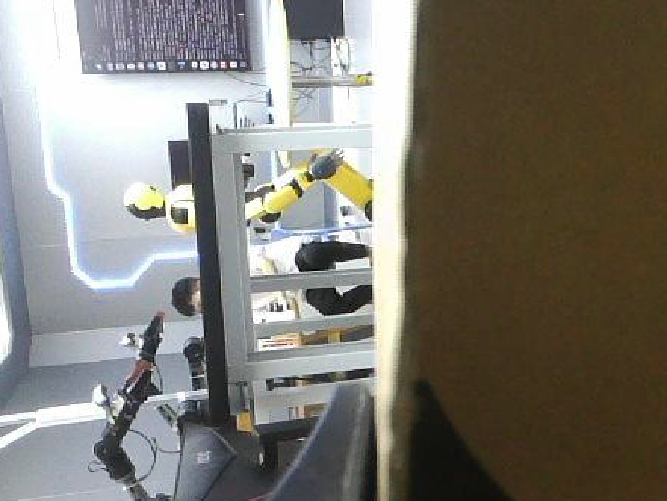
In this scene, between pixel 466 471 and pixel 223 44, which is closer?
pixel 466 471

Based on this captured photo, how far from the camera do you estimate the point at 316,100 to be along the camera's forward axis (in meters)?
4.455

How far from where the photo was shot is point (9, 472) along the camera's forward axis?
13.336 feet

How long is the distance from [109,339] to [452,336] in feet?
17.334

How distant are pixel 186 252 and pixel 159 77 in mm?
1148

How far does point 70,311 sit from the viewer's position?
513.0 cm

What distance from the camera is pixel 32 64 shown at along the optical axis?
4.667 meters

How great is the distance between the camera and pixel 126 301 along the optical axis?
16.907 feet

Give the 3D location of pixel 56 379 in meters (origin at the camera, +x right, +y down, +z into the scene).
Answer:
(-1.783, 0.832, 4.992)

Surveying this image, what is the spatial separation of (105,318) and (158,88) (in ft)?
5.228

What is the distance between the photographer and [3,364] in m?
4.814

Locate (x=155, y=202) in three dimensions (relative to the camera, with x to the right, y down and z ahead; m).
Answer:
(-0.878, -0.240, 3.752)

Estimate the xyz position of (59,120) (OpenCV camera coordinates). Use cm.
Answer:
(-169.3, -81.0, 476.7)

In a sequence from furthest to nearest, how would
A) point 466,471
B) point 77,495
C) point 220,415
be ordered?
point 77,495 > point 220,415 > point 466,471

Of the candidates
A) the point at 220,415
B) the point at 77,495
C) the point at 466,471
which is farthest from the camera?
the point at 77,495

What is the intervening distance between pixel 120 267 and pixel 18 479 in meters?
1.519

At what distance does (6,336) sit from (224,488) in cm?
380.4

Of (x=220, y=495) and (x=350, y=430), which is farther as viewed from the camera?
(x=220, y=495)

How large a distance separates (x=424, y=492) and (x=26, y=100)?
509.3 cm

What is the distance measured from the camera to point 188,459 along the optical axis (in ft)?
5.024

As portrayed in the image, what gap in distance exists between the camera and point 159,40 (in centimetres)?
468.4

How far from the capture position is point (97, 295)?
5.116 meters

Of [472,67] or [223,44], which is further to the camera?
[223,44]
